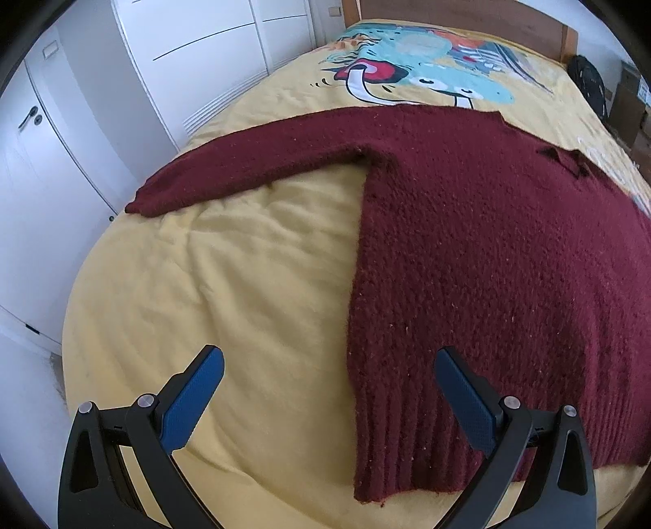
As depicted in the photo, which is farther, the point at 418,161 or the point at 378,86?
the point at 378,86

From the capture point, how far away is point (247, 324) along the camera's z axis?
19.0 cm

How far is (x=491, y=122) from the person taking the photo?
26.2 cm

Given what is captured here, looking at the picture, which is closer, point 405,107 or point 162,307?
point 162,307

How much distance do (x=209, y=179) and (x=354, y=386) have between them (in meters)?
0.301

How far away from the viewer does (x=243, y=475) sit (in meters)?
0.133

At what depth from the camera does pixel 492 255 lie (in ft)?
0.558

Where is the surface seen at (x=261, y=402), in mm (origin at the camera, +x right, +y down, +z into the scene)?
(-48, 94, 160)

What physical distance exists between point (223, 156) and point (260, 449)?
1.161 feet

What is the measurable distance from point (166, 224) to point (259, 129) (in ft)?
0.650

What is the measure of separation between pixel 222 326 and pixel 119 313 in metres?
0.166

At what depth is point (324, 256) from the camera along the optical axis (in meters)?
0.203

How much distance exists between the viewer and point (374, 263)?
0.582ft

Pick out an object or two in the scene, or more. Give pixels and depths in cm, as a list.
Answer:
- yellow bedspread (228,285): 21.1 cm

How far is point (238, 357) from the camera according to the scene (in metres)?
0.179

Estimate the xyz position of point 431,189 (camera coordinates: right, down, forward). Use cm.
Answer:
(9.5, -7.7, 20.7)

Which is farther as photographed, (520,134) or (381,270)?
(520,134)

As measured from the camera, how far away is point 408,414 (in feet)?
0.438
